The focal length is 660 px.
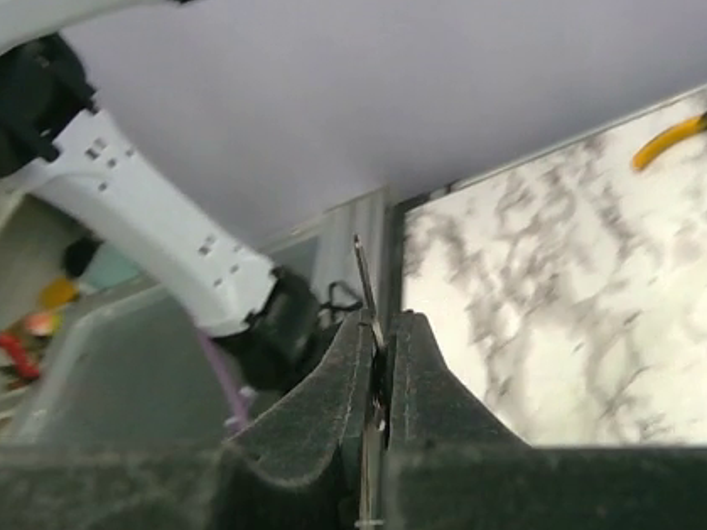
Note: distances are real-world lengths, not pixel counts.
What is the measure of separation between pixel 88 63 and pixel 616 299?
23.83 inches

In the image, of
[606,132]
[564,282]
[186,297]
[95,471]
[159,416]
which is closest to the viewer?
[95,471]

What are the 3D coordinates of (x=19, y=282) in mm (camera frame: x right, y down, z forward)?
(-1355, 69, 2837)

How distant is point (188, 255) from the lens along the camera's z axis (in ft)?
1.674

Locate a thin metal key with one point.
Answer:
[366, 289]

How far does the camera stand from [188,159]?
2.729 feet

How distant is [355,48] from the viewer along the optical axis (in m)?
0.704

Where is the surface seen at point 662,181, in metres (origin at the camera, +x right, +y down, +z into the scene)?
(0.288, -0.078, 0.588)

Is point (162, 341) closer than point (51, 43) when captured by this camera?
No

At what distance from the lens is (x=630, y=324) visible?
0.512m

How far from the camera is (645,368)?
481 millimetres

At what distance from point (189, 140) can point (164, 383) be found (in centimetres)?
29.2

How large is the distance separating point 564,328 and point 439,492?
544mm

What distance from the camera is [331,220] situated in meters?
0.855

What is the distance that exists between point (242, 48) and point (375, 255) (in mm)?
269

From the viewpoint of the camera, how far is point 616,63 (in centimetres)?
68.3

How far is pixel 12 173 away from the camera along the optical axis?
0.436 meters

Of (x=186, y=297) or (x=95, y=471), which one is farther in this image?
(x=186, y=297)
